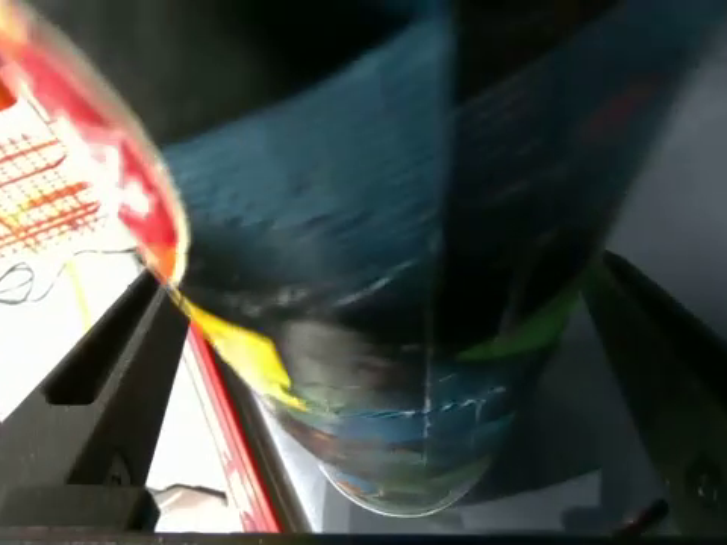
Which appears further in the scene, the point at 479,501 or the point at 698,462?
the point at 479,501

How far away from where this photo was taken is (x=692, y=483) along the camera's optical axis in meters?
0.08

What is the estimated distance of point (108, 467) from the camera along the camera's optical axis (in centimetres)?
7.5

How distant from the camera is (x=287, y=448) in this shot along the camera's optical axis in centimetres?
19.1

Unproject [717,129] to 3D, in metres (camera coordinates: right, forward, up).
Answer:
(0.186, 0.261, 0.076)

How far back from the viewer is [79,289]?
1.17m

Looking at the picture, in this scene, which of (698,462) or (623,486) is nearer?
(698,462)

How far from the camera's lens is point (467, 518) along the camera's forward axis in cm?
17.4

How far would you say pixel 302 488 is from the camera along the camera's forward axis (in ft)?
0.60

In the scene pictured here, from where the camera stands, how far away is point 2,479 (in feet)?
0.21

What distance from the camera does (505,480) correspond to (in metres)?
0.18

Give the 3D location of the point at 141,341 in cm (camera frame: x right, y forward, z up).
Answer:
(-3.9, 8.7, -1.2)

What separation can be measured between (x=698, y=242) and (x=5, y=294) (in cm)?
145.3

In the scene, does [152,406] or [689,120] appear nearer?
[152,406]

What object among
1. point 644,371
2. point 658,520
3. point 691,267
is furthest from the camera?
point 691,267

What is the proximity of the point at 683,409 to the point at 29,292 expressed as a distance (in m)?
1.43

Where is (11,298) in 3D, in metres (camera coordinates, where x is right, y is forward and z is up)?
(-0.876, 1.215, -0.066)

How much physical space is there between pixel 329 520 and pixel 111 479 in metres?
0.12

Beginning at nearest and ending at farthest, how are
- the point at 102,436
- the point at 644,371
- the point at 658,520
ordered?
the point at 102,436, the point at 644,371, the point at 658,520

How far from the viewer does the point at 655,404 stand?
3.61 inches

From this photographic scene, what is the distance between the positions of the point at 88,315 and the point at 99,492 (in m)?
1.24

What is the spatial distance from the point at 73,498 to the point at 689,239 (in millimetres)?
254

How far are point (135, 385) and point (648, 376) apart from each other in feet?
0.31
